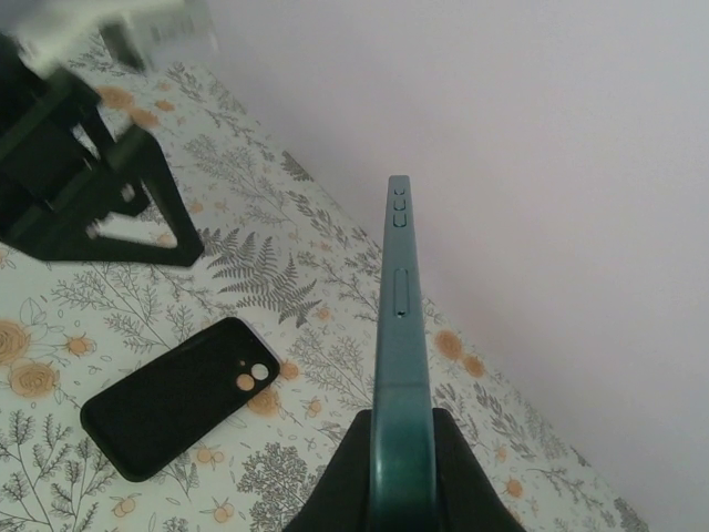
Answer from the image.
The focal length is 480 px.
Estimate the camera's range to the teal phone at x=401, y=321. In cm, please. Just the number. 9.6
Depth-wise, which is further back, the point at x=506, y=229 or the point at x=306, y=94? point at x=306, y=94
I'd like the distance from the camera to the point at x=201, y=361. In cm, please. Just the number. 43.5
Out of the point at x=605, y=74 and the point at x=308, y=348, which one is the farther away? point at x=308, y=348
